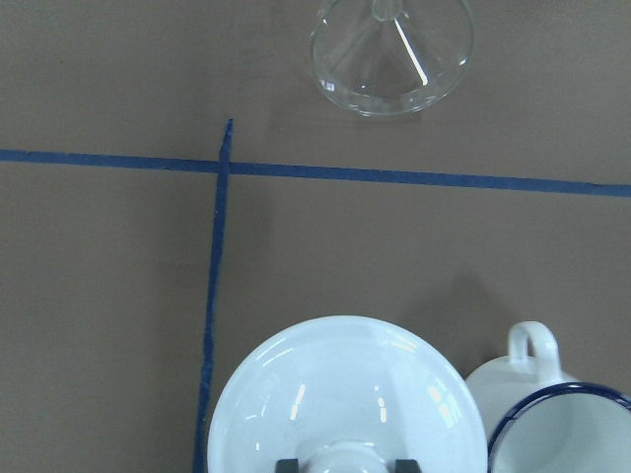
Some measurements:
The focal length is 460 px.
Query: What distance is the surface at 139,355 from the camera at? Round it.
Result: 15 in.
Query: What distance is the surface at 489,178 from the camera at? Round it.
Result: 14 in.
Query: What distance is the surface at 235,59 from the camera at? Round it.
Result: 15 in.
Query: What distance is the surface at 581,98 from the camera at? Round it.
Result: 14 in.
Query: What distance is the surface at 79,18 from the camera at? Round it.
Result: 15 in.
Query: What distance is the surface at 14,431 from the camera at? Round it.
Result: 15 in.
